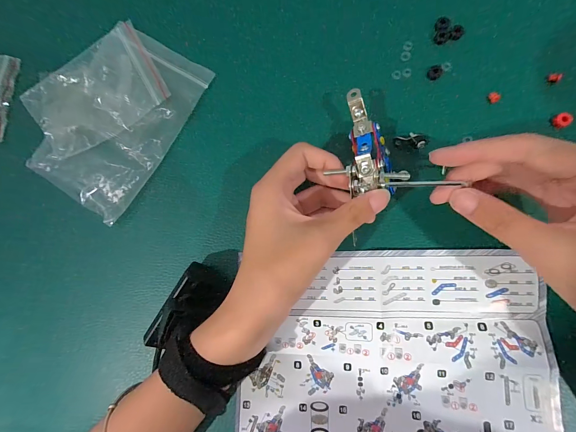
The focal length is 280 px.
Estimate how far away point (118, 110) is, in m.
0.25
